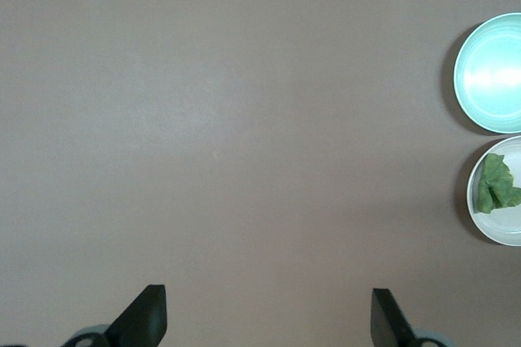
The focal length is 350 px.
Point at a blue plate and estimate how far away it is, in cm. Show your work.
Position in the image: (514, 61)
Endpoints: (512, 13), (512, 132)
Apparent span = 132 - 13 = 119 px
Real span ~ 19.7 cm
Depth = focal length * real span / apparent span = 350 * 19.7 / 119 = 57.9 cm
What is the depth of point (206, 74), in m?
0.608
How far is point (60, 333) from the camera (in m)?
0.668
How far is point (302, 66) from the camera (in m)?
0.606
